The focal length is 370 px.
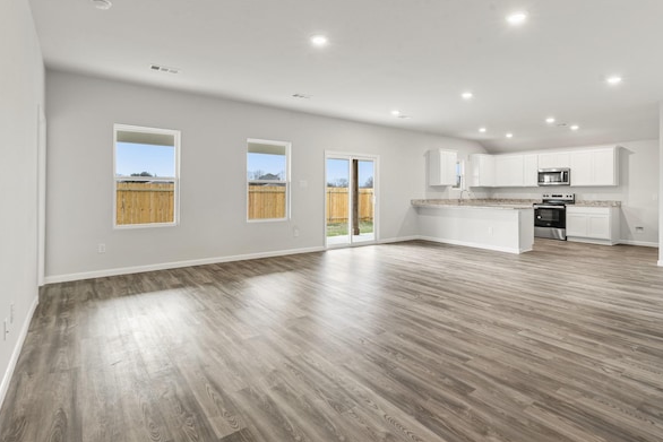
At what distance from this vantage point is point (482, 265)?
231 inches

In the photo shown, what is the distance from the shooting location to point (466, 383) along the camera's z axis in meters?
2.22

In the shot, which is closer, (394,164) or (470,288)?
(470,288)

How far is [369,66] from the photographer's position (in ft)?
14.4

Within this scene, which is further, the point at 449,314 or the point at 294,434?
the point at 449,314

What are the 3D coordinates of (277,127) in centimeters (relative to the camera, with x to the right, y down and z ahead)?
(-95, -168, 661)

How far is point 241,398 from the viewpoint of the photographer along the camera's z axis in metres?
2.10

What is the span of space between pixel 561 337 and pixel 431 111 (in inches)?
188

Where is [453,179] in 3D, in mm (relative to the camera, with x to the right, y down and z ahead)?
(3110, -1072, 9346)

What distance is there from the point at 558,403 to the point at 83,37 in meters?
4.92

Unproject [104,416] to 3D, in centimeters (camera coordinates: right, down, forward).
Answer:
(-117, 101, 195)

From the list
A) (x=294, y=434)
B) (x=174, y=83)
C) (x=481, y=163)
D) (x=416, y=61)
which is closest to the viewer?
(x=294, y=434)

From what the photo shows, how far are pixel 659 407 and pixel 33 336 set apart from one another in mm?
4268

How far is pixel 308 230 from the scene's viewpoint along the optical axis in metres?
7.13

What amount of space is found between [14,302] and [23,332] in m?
0.53

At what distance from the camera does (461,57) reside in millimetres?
4019

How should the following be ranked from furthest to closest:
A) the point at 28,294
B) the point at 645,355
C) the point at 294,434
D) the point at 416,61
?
the point at 416,61
the point at 28,294
the point at 645,355
the point at 294,434

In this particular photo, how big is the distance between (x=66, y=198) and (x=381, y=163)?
18.9 feet

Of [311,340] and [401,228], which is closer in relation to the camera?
[311,340]

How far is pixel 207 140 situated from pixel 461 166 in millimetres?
6756

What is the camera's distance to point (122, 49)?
3967mm

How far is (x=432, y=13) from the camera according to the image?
3038mm

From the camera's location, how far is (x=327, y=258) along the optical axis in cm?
654
